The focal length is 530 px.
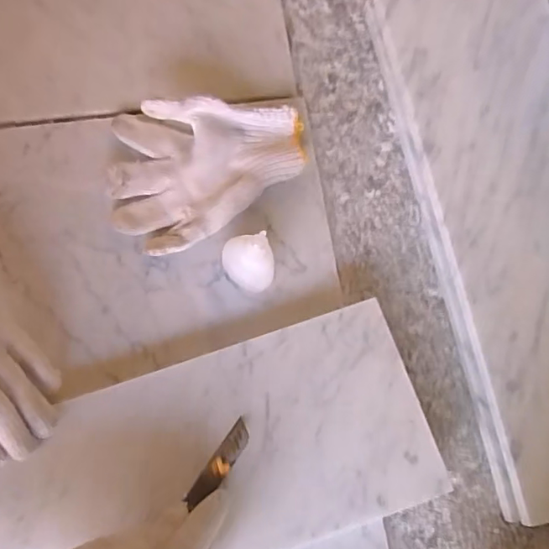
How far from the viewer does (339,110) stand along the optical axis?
49.2cm

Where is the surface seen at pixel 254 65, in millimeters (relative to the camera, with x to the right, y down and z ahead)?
(-22, -185, 487)

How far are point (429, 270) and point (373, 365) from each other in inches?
4.31

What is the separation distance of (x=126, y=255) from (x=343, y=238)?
0.603ft

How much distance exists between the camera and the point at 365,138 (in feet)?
1.61

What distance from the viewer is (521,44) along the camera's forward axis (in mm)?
525

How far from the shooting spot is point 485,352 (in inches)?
17.57

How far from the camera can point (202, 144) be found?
429mm

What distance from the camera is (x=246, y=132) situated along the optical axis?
0.45 m

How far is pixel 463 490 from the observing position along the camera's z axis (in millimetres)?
432

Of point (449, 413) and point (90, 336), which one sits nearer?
point (90, 336)

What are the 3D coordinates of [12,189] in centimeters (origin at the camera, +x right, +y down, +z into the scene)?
(-21.9, -7.1, 41.3)

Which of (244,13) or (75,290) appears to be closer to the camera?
(75,290)

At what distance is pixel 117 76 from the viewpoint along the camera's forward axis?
0.46m

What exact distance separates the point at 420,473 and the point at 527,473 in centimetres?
8.8

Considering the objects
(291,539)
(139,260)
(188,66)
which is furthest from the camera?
(188,66)

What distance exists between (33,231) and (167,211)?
11.0 centimetres

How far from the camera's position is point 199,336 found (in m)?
0.41

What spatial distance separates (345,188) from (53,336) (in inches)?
10.86

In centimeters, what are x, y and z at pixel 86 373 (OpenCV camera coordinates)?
(-14.6, 7.6, 38.3)

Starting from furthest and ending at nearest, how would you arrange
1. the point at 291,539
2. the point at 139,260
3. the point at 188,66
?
the point at 188,66
the point at 139,260
the point at 291,539

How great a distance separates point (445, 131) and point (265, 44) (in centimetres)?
17.3

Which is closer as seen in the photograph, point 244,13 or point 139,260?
point 139,260
